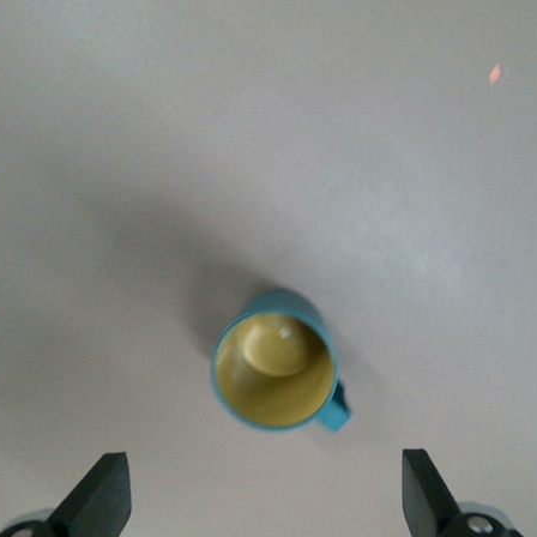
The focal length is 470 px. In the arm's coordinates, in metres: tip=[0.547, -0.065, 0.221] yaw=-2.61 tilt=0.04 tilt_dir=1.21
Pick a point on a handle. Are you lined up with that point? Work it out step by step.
Handle: pixel (335, 414)
Going straight down, the gripper lands at: (287, 330)
Offset right in the picture ≈ 0.033 m
Offset up in the picture ≈ -0.041 m
Picture right, in the arm's axes = (cos(yaw), sin(yaw)) = (cos(-2.61), sin(-2.61)) = (-0.862, -0.507)
Picture up, in the arm's axes = (-sin(yaw), cos(yaw)) = (0.507, -0.862)
Move = offset right × picture right + offset up × picture up = 0.033 × (-0.862, -0.507) + (-0.041) × (0.507, -0.862) = (-0.049, 0.019) m
Target = tip + move = (0.547, -0.065) + (-0.049, 0.019) = (0.498, -0.046) m
Length of the move = √((-0.049)² + 0.019²) = 0.053 m
Lined up (within 0.02 m)? 0.053 ≥ 0.02, so no
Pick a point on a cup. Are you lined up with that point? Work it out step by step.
Cup: pixel (273, 360)
Going straight down, the gripper lands at: (287, 330)
Offset right in the picture ≈ -0.011 m
Offset up in the picture ≈ -0.023 m
Picture right, in the arm's axes = (cos(yaw), sin(yaw)) = (cos(-2.61), sin(-2.61)) = (-0.862, -0.507)
Picture up, in the arm's axes = (-sin(yaw), cos(yaw)) = (0.507, -0.862)
Move = offset right × picture right + offset up × picture up = -0.011 × (-0.862, -0.507) + (-0.023) × (0.507, -0.862) = (-0.002, 0.025) m
Target = tip + move = (0.547, -0.065) + (-0.002, 0.025) = (0.545, -0.040) m
Length of the move = √((-0.002)² + 0.025²) = 0.025 m
Lined up (within 0.02 m)? 0.025 ≥ 0.02, so no
